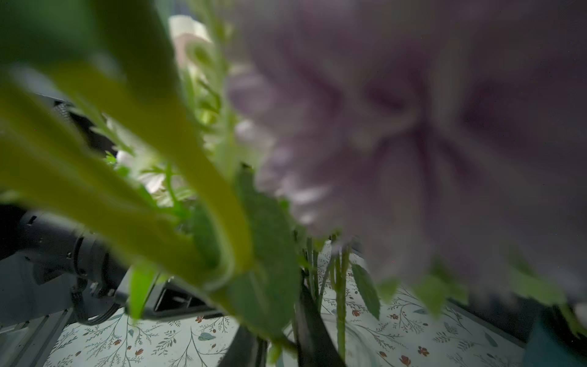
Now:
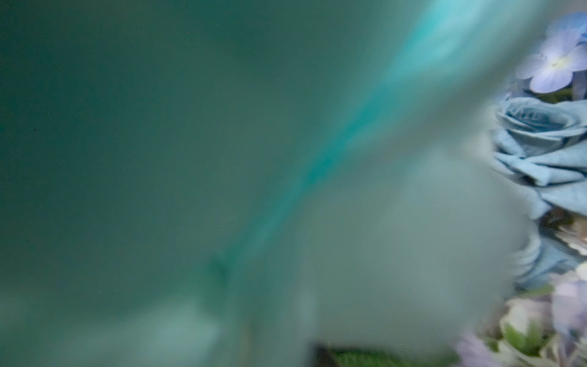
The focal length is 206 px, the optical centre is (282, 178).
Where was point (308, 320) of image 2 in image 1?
moved
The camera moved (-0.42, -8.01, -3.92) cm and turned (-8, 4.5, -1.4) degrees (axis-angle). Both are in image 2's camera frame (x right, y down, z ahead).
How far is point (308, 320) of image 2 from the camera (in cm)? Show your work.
Same point in image 1: it moved, so can't triangulate
Depth by eye ≈ 7.0 cm
